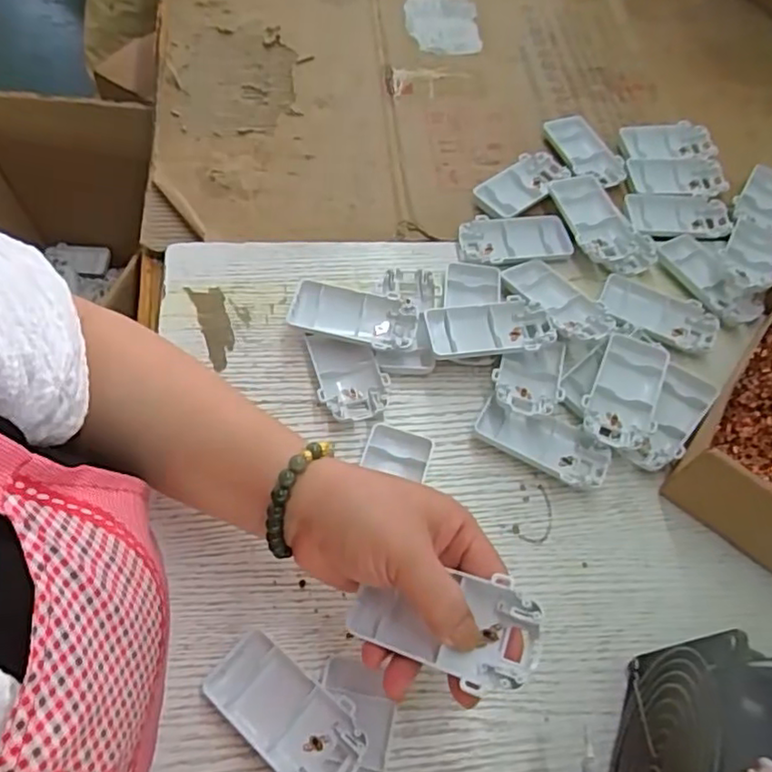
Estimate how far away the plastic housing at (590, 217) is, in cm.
54.9
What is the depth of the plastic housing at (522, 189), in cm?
58.1
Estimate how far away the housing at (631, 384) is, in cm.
46.4
